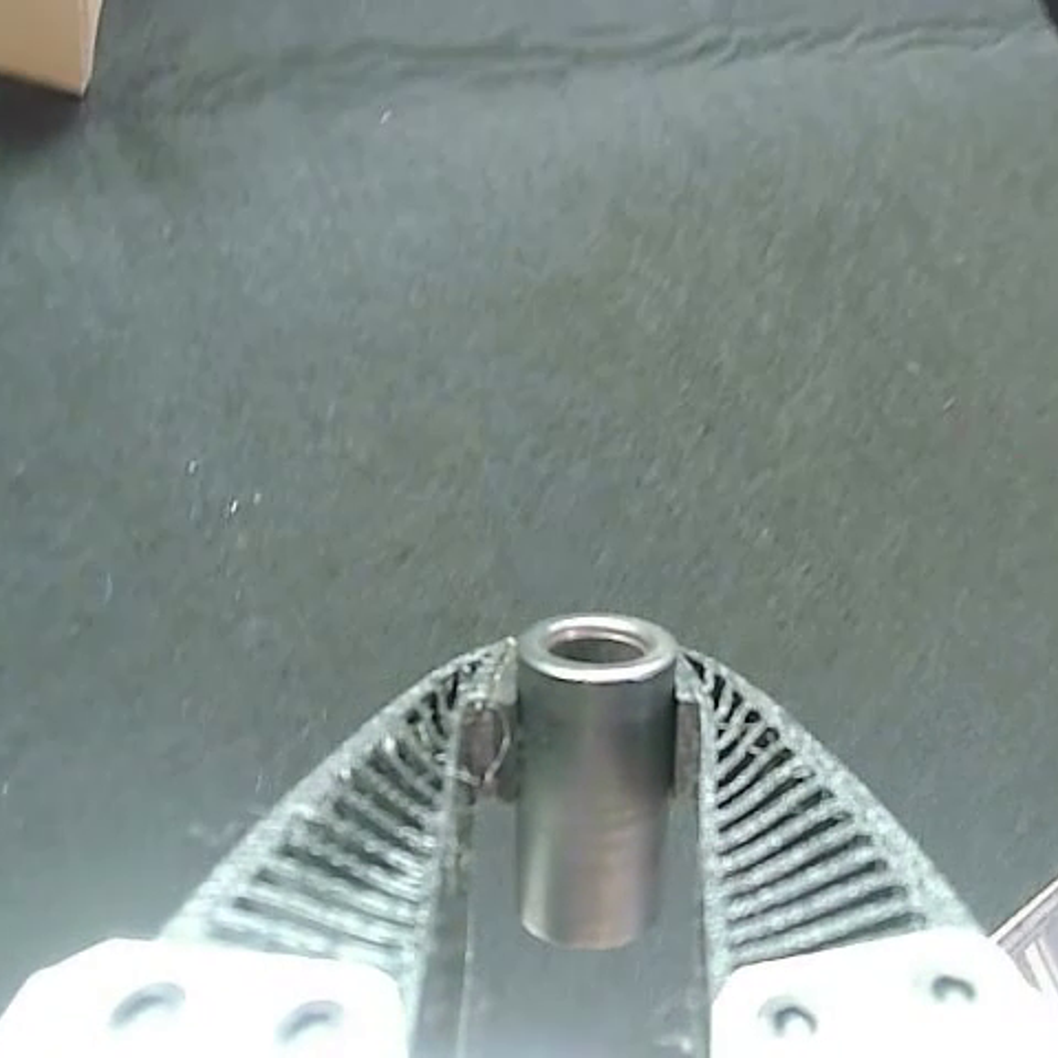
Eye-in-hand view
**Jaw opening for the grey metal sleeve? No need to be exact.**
My estimate is 20 millimeters.

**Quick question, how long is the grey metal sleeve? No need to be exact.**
Approximately 43 millimeters.

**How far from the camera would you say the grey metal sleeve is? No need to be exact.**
Looks like 123 millimeters.

